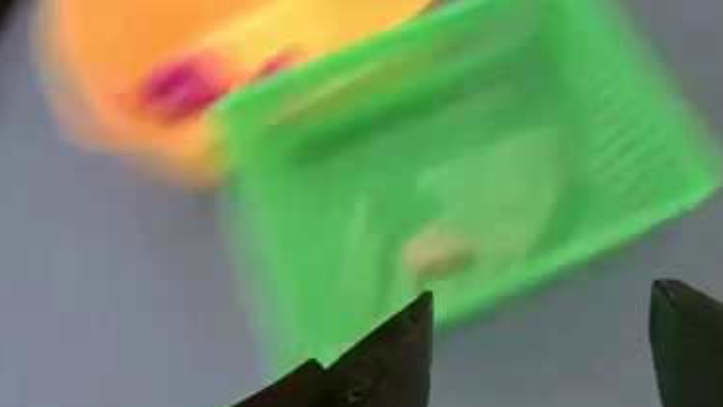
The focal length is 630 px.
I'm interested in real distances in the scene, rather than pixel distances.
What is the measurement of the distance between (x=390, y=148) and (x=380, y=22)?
71 mm

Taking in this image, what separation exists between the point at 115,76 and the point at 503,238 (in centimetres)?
18.4

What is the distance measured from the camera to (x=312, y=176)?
28.5cm

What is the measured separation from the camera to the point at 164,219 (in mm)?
299

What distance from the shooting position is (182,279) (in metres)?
0.285

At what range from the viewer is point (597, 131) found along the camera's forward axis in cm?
25.6

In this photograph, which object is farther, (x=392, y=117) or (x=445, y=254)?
(x=392, y=117)

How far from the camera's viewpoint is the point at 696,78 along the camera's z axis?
263 mm

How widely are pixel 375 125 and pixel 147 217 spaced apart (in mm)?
110

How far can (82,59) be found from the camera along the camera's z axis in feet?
0.912

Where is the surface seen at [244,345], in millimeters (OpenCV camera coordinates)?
(-45, 57, 265)

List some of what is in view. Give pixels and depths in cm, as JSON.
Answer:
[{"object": "pale trinket", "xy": [439, 254], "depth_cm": 25.0}]

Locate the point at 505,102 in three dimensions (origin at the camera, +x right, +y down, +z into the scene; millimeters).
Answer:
(65, -46, 278)

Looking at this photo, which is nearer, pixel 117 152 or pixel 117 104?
pixel 117 104

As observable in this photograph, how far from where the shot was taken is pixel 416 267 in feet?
0.846

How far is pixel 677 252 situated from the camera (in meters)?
0.236

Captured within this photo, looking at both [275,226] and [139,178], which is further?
[139,178]

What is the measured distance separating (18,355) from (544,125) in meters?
0.242
